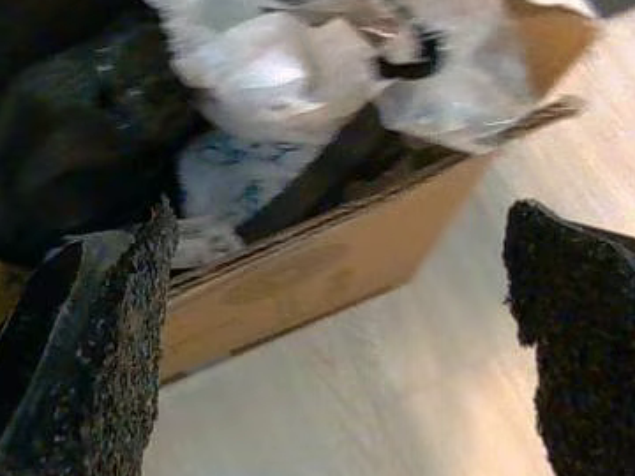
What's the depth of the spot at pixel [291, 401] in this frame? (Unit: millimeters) roughly 668 millimeters
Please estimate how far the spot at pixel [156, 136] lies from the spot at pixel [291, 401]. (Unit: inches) roughly 13.5 inches
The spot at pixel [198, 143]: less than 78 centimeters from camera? yes
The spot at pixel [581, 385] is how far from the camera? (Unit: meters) roughly 0.089 meters
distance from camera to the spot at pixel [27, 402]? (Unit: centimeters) roughly 6.4 centimeters
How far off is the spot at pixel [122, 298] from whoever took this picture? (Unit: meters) roughly 0.079 meters
